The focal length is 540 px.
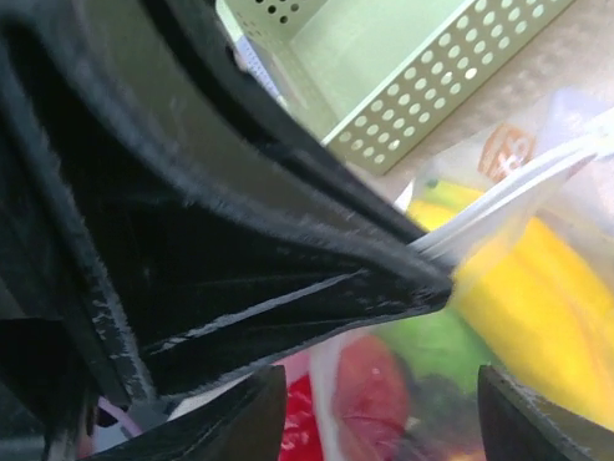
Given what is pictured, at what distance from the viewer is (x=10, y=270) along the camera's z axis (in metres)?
0.078

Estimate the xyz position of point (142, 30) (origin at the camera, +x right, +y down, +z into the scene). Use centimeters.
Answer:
(-2.1, -2.6, 7.4)

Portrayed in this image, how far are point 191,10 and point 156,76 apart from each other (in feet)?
0.090

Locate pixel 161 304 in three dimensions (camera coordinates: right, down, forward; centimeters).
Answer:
(-3.0, 1.5, 11.7)

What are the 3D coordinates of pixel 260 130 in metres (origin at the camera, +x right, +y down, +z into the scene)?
(-0.008, -0.019, 0.106)

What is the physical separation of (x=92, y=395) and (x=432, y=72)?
0.981 ft

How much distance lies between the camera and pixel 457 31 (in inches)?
13.00

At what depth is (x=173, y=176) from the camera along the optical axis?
0.255 ft

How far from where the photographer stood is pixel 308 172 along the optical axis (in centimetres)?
11.3

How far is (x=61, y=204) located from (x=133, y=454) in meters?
0.036

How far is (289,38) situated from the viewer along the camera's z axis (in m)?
0.523

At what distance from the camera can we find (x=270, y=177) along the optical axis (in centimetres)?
9.8

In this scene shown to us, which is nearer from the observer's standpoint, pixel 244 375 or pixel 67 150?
pixel 67 150

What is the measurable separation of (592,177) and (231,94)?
28.4 centimetres

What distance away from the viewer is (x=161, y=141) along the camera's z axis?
0.073m

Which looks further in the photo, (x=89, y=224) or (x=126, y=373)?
(x=126, y=373)

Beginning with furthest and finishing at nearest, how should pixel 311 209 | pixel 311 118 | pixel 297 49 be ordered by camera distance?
pixel 297 49
pixel 311 118
pixel 311 209

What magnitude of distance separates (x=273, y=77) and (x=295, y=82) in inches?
1.61

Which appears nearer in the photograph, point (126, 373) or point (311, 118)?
point (126, 373)

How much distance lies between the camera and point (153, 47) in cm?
7.7

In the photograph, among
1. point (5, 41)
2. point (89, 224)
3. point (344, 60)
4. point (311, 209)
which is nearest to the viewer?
point (5, 41)

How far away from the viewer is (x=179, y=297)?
0.118 meters

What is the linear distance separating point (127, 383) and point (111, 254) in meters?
0.038
